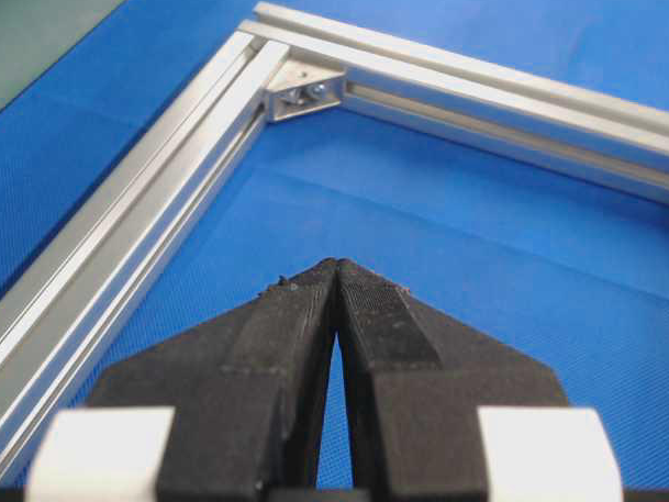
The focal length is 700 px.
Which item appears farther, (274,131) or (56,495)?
(274,131)

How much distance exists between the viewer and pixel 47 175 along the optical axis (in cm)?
29.9

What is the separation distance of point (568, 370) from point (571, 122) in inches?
4.15

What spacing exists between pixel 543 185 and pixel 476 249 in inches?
2.04

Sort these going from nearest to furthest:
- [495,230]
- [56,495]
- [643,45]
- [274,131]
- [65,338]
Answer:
[56,495] → [65,338] → [495,230] → [274,131] → [643,45]

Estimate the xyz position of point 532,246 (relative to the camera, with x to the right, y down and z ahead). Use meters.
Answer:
(0.081, -0.002, 0.287)

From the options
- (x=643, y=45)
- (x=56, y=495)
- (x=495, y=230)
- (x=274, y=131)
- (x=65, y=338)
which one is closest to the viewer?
(x=56, y=495)

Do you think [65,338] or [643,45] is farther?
[643,45]

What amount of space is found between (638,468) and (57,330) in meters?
0.196

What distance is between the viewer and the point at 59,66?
348mm

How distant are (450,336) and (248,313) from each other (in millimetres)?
30

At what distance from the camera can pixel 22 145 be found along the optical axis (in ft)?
1.019

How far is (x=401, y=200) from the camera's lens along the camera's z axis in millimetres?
299

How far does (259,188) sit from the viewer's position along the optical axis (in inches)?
11.81

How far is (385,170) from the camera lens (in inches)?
12.22

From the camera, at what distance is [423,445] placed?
6.6 centimetres

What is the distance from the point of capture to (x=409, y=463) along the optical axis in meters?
0.064

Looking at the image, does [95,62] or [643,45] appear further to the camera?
[643,45]

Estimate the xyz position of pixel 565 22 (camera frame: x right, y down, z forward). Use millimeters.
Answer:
(131, -130, 398)

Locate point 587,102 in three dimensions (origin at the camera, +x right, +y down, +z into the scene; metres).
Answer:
(0.107, -0.063, 0.298)

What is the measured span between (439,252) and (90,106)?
179mm

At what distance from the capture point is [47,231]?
28.0 centimetres

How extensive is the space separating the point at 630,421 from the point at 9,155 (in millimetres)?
273
